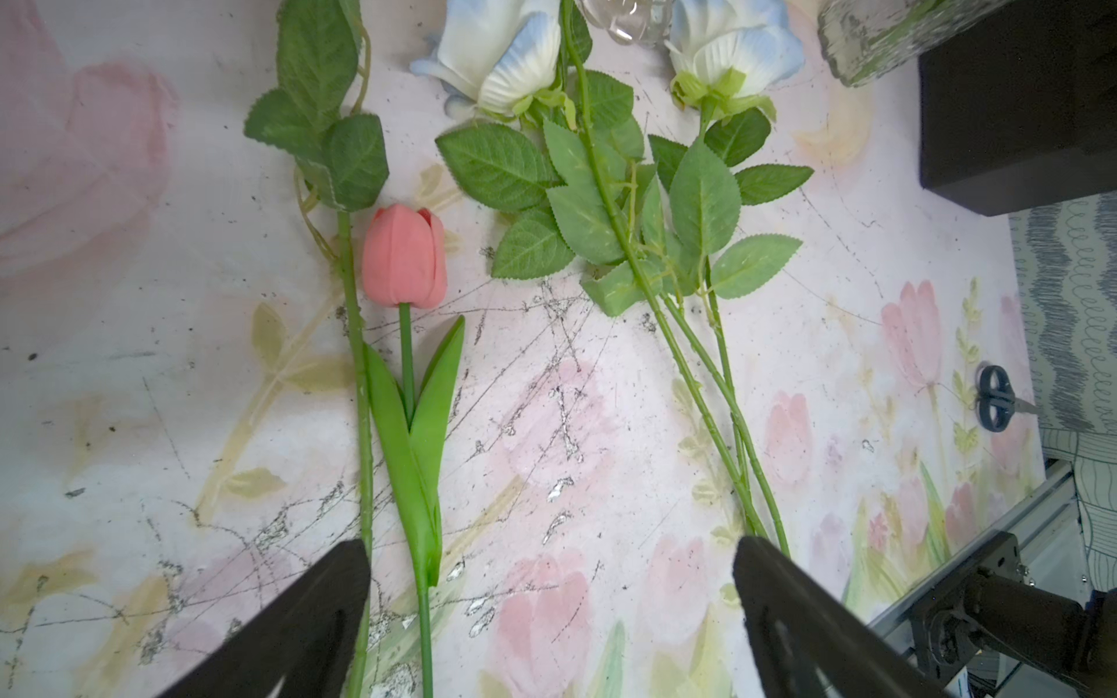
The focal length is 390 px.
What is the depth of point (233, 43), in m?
0.171
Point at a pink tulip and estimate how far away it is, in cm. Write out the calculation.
Location: (405, 241)
Endpoints: (363, 253), (444, 258)
Size in pixels = sqrt((444 - 363)^2 + (258 - 253)^2) = 81 px
Physical size: about 3.3 cm
Distance = focal length * physical size / size in pixels = 390 * 3.3 / 81 = 15.9 cm
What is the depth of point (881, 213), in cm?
37.3
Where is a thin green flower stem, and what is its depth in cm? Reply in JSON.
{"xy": [672, 309], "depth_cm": 24.0}
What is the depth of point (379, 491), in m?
0.187
